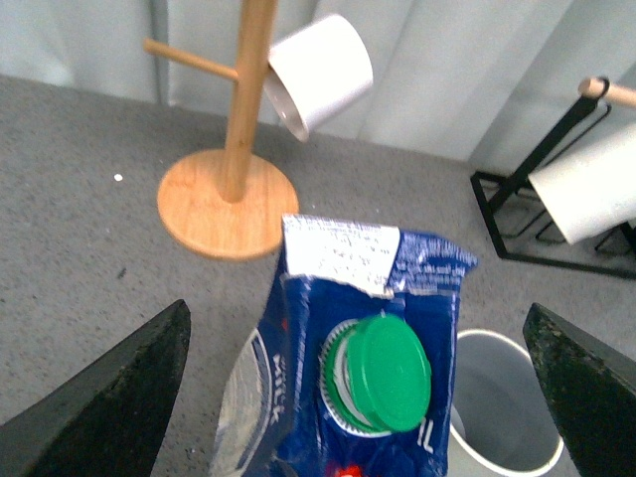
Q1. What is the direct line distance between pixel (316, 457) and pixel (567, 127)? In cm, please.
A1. 39.7 centimeters

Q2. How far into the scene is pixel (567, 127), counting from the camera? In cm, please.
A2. 37.4 centimeters

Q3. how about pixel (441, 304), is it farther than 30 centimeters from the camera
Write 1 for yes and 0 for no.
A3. 0

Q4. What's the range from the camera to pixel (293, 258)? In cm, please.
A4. 11.3 centimeters

